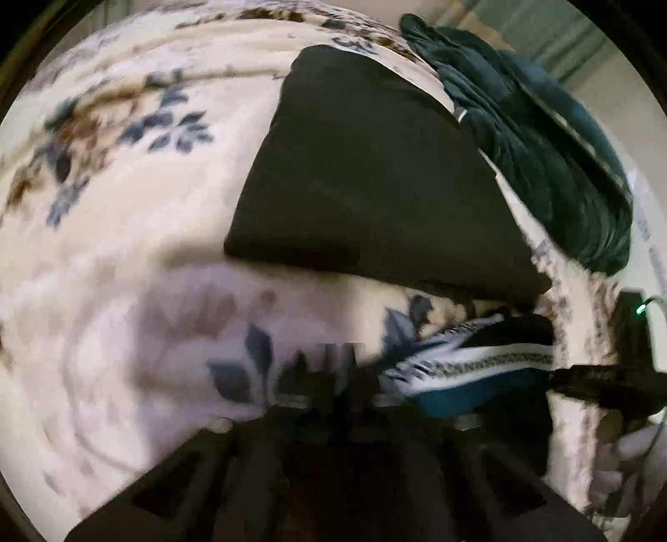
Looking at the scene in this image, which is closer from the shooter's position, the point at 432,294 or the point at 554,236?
the point at 432,294

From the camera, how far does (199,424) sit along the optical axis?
0.289 ft

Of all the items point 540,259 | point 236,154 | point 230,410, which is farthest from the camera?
point 540,259

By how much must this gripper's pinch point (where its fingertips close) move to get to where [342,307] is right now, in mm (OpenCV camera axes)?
(2, -20, 10)

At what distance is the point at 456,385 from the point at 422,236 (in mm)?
88

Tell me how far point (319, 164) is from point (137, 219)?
0.109 m

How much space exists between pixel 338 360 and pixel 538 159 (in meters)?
0.482

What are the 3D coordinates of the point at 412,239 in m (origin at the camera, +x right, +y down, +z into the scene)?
(0.043, -0.025, 0.144)

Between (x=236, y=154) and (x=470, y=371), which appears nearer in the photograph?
(x=470, y=371)

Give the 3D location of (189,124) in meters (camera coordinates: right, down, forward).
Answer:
(-0.111, -0.117, 0.140)

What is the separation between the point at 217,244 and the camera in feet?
0.404

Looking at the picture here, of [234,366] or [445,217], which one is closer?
[234,366]

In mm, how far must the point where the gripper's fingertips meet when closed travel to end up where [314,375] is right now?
20

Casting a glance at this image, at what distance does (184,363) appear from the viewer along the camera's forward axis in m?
0.096

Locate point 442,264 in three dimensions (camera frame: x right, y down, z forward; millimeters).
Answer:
(64, -11, 150)

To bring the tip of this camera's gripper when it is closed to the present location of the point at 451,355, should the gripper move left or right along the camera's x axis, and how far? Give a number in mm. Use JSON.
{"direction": "right", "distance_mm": 61}

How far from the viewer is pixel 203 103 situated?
15.2 cm

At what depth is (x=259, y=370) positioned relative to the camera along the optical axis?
0.110m

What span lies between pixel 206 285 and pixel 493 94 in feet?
1.983

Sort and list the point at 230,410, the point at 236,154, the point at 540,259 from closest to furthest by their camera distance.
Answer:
the point at 230,410 < the point at 236,154 < the point at 540,259

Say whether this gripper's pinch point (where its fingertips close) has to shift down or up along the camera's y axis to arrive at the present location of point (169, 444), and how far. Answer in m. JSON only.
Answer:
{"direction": "down", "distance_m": 0.038}

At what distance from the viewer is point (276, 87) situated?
194 millimetres

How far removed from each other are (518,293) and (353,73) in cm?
25.2

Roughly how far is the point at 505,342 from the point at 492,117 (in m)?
0.430

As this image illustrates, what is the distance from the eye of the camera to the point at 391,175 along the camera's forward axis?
0.156m

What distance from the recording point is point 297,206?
0.128 meters

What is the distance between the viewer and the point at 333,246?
13.3cm
